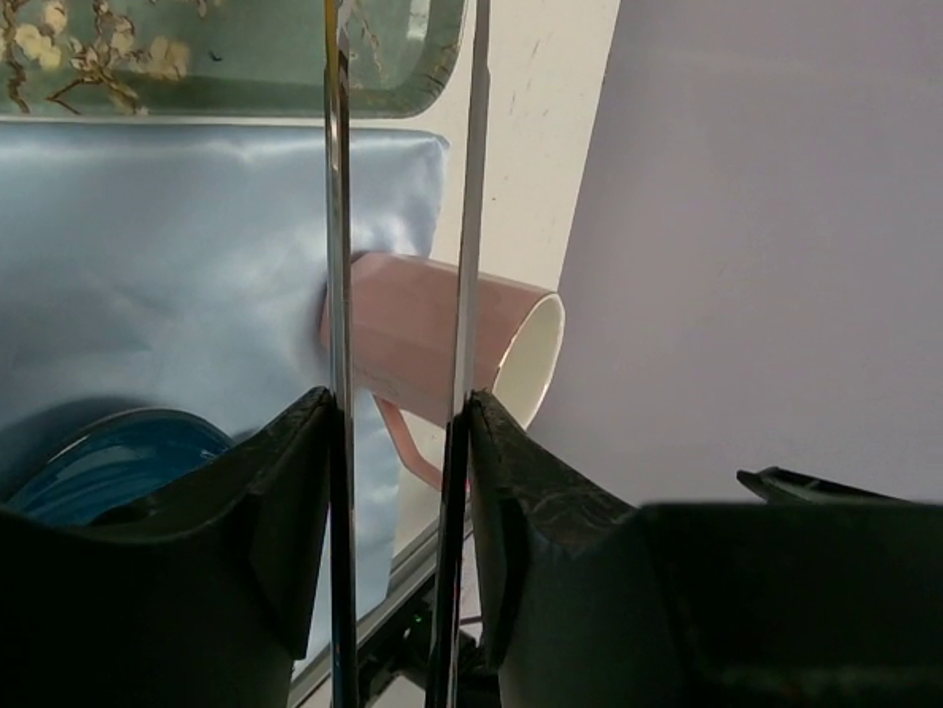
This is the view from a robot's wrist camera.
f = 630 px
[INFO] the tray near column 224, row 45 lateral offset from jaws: left by 6.9 cm
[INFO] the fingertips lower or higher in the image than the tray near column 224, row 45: lower
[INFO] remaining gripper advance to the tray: 14.4 cm
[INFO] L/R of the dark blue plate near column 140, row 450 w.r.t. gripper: left
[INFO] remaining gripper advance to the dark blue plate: 2.7 cm
